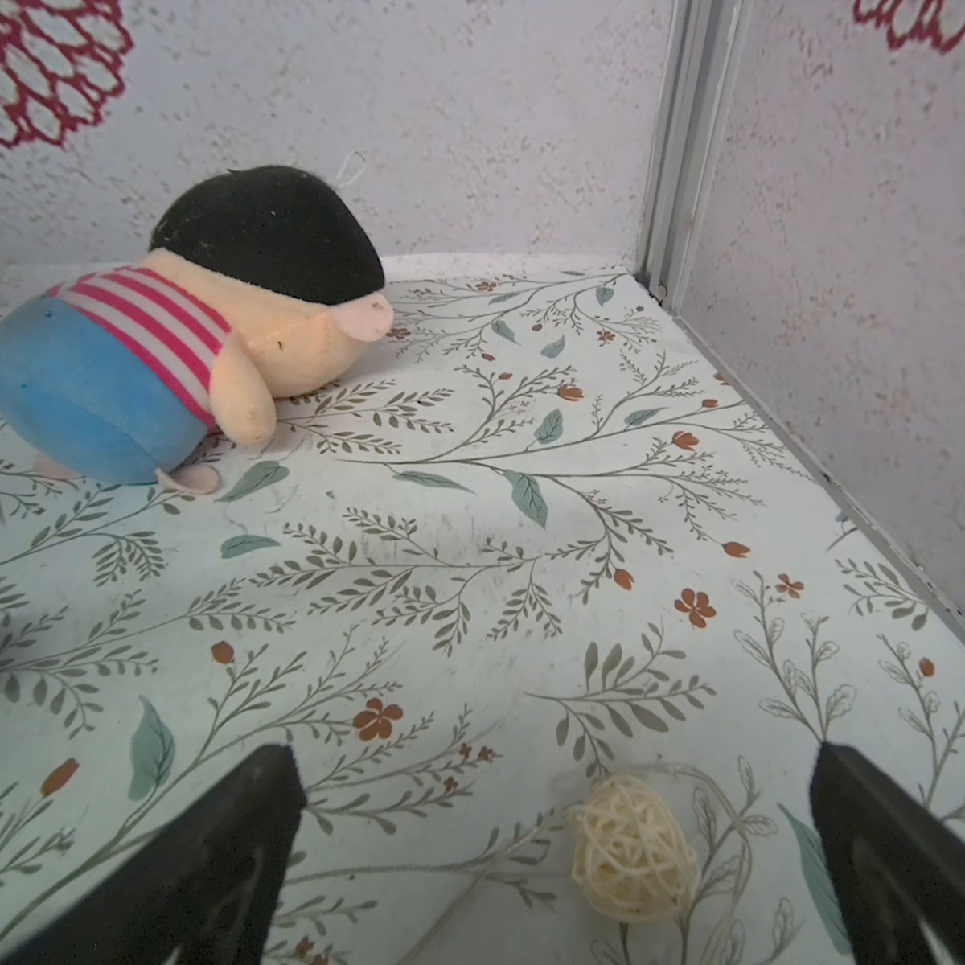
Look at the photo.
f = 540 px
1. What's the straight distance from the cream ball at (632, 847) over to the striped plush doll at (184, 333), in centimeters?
24.7 centimeters.
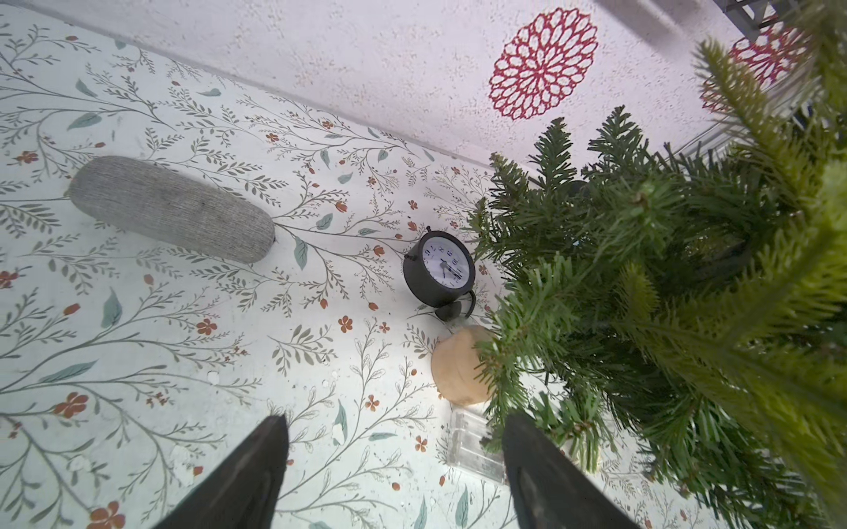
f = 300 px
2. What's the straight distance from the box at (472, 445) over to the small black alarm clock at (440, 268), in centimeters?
18.4 centimeters.
